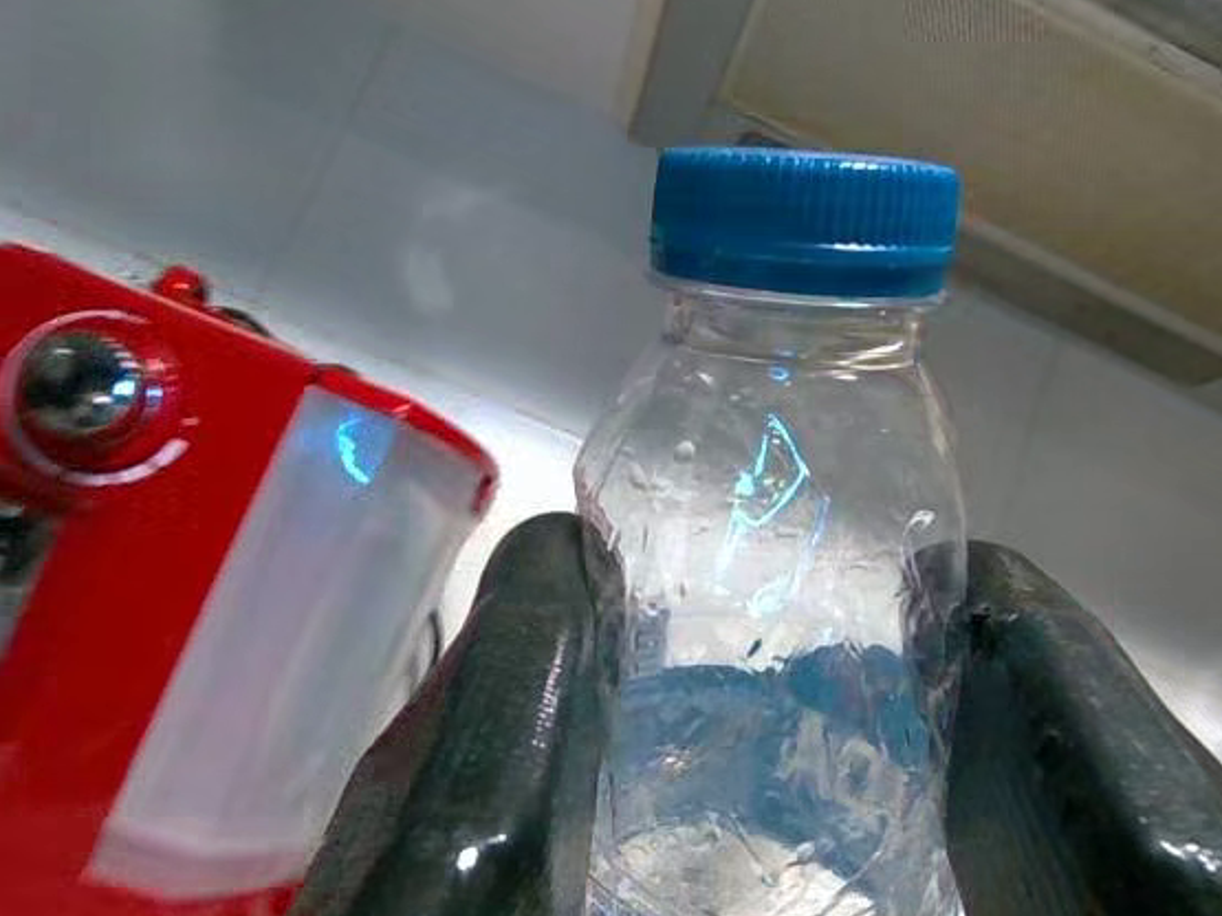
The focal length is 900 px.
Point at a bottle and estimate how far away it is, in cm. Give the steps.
Location: (773, 633)
Edges: (623, 586), (962, 595)
Apparent size = √((962 − 623)² + (595 − 586)²) = 339 px
Actual size ≈ 3.3 cm
Distance from the camera = focal length × actual size ÷ apparent size = 900 × 3.3 ÷ 339 = 8.8 cm
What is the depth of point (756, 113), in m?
0.59
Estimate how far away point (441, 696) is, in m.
0.07
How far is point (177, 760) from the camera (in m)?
0.36
